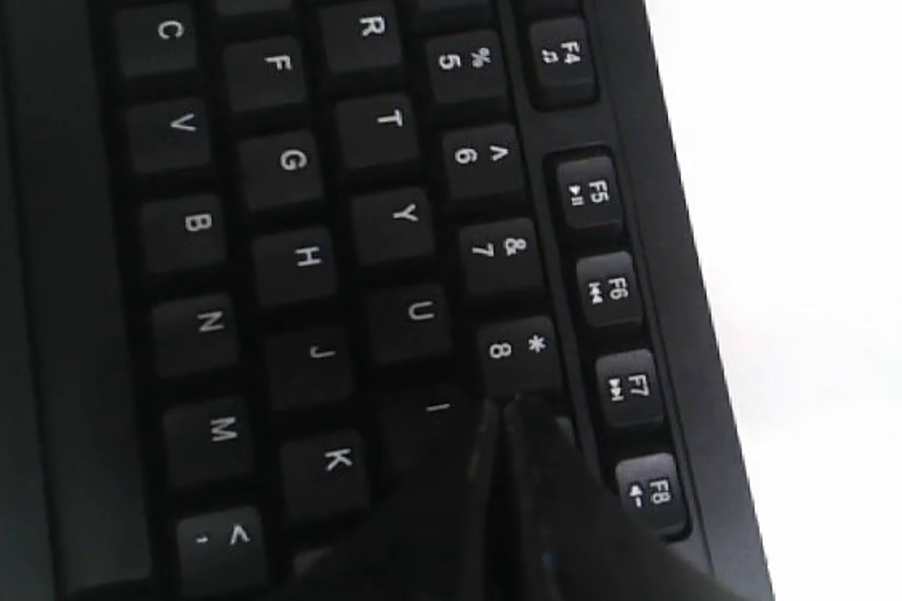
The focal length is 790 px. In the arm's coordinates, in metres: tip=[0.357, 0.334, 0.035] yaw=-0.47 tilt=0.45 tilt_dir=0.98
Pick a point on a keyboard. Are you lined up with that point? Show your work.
Keyboard: pixel (281, 162)
Going straight down, the gripper lands at: (486, 470)
Offset right in the picture ≈ -0.040 m
Offset up in the picture ≈ 0.057 m
Picture right, in the arm's axes = (cos(yaw), sin(yaw)) = (cos(-0.47), sin(-0.47)) = (0.892, -0.453)
Picture up, in the arm's axes = (-sin(yaw), cos(yaw)) = (0.453, 0.892)
Move = offset right × picture right + offset up × picture up = -0.040 × (0.892, -0.453) + 0.057 × (0.453, 0.892) = (-0.010, 0.069) m
New position = tip + move = (0.357, 0.334) + (-0.010, 0.069) = (0.347, 0.403) m
Length of the move = √((-0.010)² + 0.069²) = 0.070 m
Lined up (within 0.02 m)? 0.070 ≥ 0.02, so no
